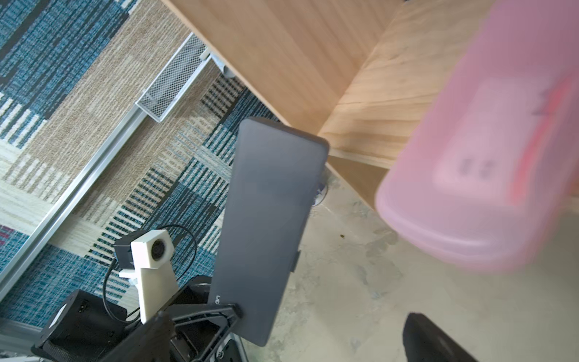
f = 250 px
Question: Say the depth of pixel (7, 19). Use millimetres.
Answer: 431 millimetres.

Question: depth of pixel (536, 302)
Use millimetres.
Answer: 243 millimetres.

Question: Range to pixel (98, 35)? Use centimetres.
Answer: 48.8 centimetres.

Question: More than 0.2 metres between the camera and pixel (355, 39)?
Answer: Yes.

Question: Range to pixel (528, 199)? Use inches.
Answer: 3.9 inches.

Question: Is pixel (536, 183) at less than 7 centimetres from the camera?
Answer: No.

